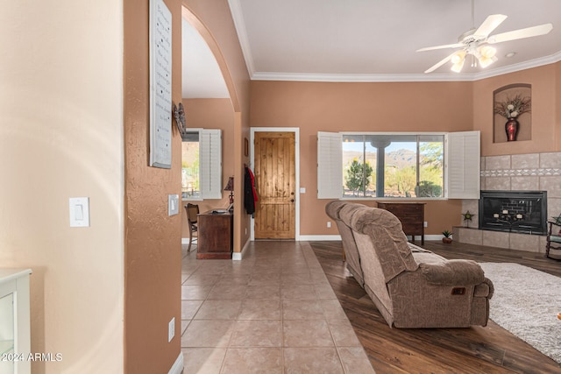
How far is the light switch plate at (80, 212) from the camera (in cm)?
117.1
